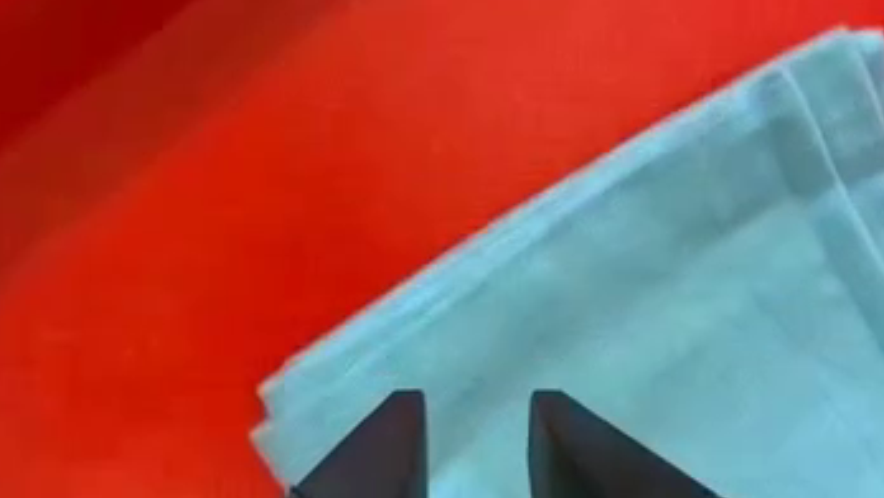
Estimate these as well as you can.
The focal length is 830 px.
1. How far is the teal napkin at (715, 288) in front of your fingers, counting only the direction they point (cm)? A rough figure will do.
5
2. In which lateral direction, left or right, does the teal napkin sit relative to the gripper?
right
